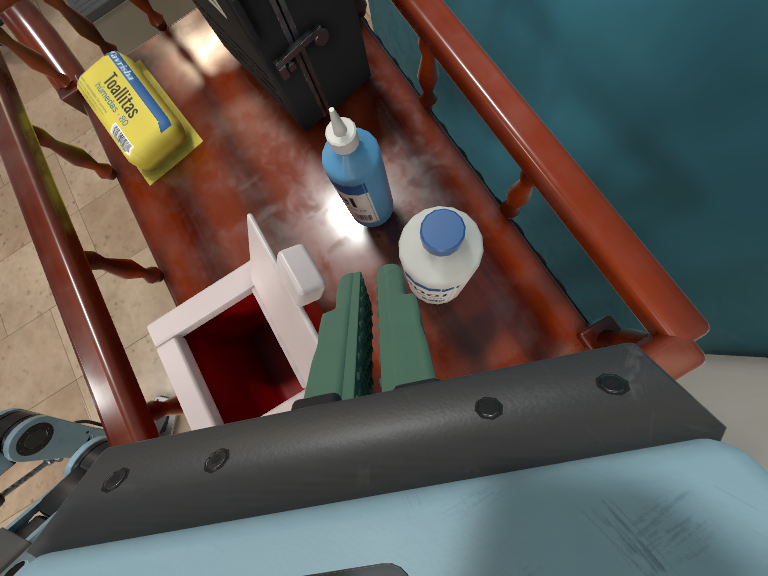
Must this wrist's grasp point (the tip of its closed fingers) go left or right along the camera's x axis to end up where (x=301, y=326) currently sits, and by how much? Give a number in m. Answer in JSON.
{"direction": "left", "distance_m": 0.042}

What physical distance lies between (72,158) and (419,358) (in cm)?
56.1

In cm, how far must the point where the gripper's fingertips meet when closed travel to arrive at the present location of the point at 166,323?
22.0

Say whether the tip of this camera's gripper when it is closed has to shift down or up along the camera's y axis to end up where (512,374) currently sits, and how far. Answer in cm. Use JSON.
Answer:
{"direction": "down", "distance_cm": 1.7}

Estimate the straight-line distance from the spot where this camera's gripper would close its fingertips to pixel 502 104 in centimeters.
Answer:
22.8

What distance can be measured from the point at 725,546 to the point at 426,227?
0.686ft

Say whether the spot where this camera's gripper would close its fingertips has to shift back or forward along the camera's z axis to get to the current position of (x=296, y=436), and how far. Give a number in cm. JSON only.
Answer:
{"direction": "back", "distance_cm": 9.1}

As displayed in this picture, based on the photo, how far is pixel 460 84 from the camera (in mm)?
302

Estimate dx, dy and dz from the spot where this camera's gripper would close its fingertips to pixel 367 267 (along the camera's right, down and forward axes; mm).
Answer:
(-16, -25, 262)

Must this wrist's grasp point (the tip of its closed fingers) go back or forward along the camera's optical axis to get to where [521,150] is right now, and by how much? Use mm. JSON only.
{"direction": "forward", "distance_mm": 124}

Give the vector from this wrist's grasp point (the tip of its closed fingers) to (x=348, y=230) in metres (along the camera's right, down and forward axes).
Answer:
(-0.041, -0.074, 0.273)

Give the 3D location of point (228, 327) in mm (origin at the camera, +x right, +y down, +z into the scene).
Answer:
(-171, 43, 363)

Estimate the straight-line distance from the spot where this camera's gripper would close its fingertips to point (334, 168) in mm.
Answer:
183

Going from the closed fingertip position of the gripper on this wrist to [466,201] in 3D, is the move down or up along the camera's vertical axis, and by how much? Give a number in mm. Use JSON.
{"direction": "up", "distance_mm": 107}

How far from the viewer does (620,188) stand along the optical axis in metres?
0.475

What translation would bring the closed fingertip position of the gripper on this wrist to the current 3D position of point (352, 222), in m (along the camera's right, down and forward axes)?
(-0.036, -0.084, 0.274)

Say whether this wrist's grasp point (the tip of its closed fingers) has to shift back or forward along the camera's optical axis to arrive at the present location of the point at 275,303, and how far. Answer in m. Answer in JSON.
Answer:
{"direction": "forward", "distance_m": 0.071}

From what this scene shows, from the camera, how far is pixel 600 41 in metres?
0.380

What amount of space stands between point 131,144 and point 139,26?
1366 millimetres

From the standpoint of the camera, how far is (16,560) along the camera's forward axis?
0.534 m
